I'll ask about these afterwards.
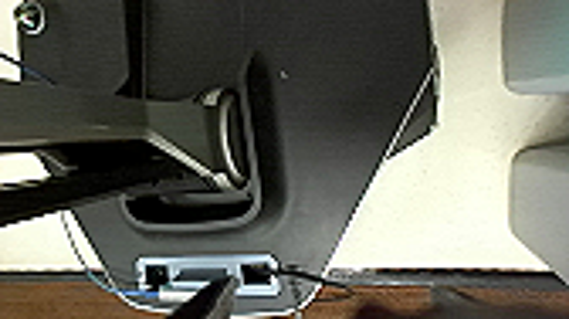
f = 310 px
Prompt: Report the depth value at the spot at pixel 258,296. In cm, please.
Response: roughly 40.0 centimetres

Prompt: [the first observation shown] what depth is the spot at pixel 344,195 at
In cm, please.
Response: roughly 37.2 centimetres

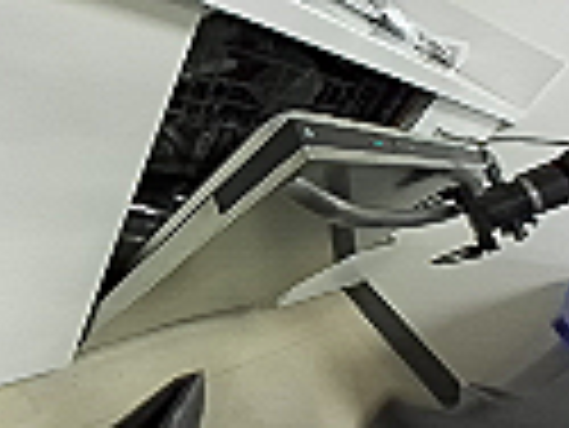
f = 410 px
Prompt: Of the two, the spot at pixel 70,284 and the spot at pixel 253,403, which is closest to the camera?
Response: the spot at pixel 70,284

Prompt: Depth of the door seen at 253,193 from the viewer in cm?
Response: roughly 48.5 centimetres

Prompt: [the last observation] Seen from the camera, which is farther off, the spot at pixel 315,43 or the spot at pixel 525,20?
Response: the spot at pixel 525,20

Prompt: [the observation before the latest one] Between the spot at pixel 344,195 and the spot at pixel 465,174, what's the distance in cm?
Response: roughly 37.8 centimetres

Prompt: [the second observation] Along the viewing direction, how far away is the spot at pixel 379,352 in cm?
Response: roughly 150.5 centimetres

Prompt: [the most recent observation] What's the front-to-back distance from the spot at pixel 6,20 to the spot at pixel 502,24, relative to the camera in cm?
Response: roughly 89.3 centimetres

